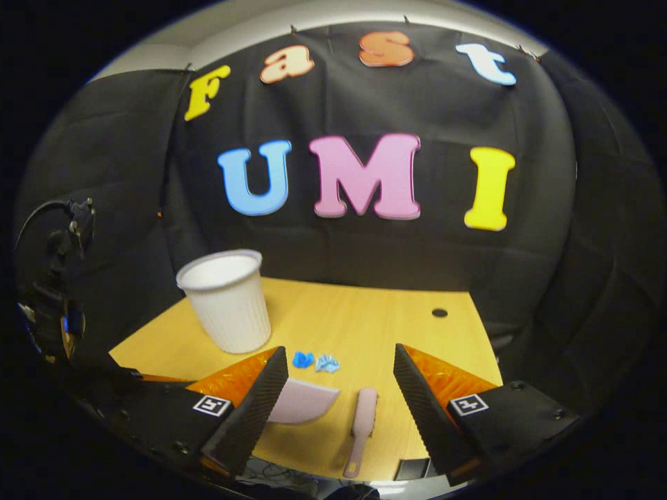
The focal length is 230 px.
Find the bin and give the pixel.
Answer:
(228, 302)

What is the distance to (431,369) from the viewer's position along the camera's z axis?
0.315 feet

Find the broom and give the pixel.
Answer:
(364, 417)

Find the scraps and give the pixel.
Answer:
[330, 364]

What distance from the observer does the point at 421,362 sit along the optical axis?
106 mm

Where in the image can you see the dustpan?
(309, 403)

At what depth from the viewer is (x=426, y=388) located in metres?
0.08

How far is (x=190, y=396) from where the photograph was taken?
2.32 inches

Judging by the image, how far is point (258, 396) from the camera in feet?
0.26

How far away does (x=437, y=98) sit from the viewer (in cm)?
37.2
